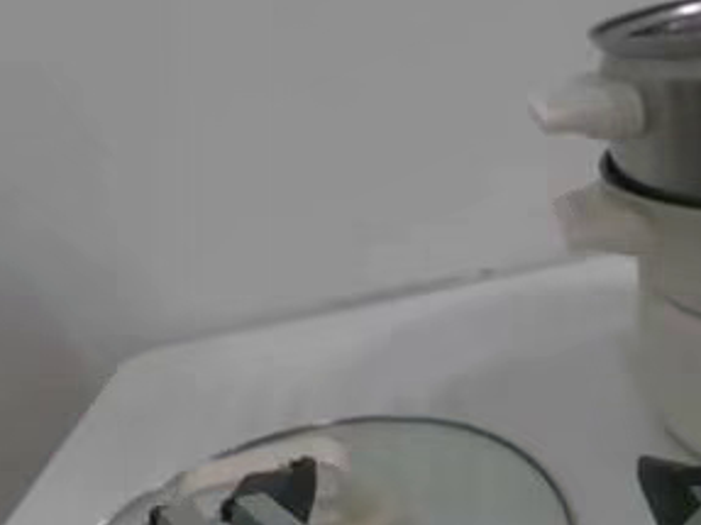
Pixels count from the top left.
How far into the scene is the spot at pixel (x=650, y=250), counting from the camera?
about 375 mm
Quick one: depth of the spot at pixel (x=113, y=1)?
about 670 mm
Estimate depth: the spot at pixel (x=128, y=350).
about 765 mm
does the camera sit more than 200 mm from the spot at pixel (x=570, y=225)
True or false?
true
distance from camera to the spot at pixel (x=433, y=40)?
about 665 mm
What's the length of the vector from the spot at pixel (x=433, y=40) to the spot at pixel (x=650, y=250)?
about 348 mm
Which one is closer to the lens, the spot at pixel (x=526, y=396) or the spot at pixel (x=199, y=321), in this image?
the spot at pixel (x=526, y=396)
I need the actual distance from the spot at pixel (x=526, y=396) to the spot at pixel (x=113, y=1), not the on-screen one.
about 452 mm
